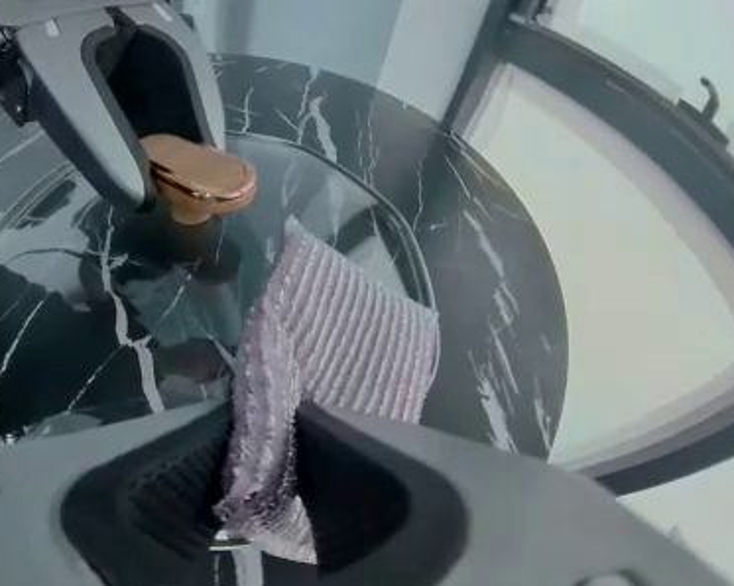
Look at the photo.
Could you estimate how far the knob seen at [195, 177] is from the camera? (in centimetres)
10.6 centimetres, roughly.
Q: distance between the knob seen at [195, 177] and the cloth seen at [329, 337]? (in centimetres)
About 9.0 centimetres.
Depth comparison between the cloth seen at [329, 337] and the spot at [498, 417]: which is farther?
the spot at [498, 417]
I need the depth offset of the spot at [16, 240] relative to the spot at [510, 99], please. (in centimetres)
Around -52.5 centimetres, I think.
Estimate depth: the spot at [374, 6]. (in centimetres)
Depth: 41.5 centimetres.
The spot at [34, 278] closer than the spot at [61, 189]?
Yes
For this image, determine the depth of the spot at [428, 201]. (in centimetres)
Approximately 28.7 centimetres.
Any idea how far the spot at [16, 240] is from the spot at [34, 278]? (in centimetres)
I'd say 4.4 centimetres.
